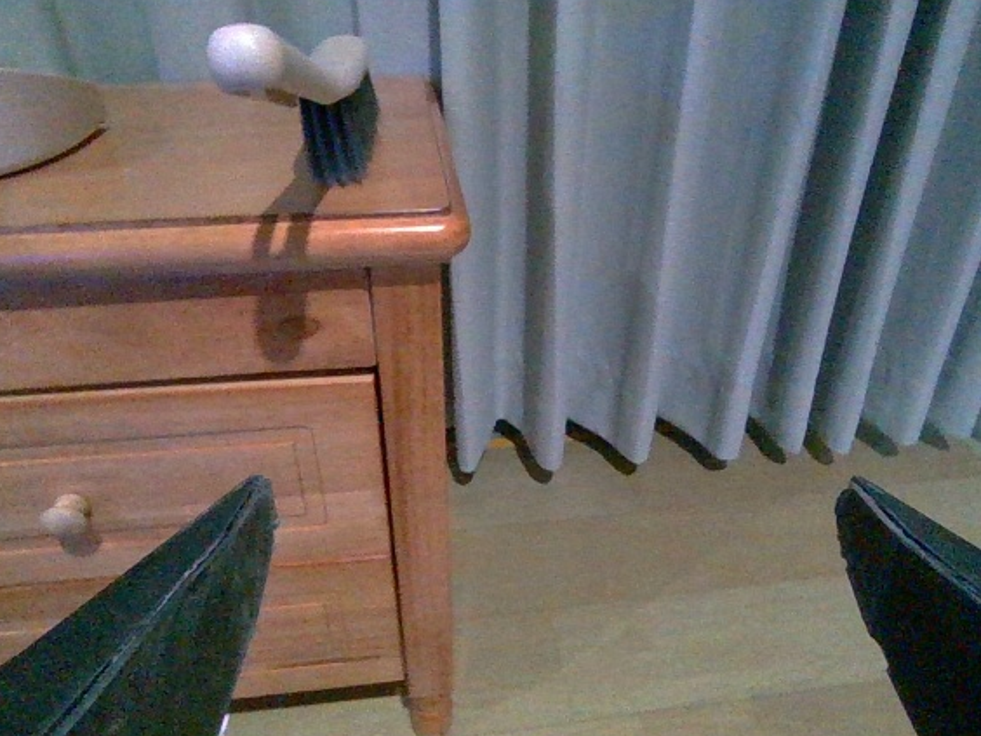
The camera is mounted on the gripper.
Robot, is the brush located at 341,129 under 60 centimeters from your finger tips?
Yes
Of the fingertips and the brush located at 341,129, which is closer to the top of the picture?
The brush located at 341,129
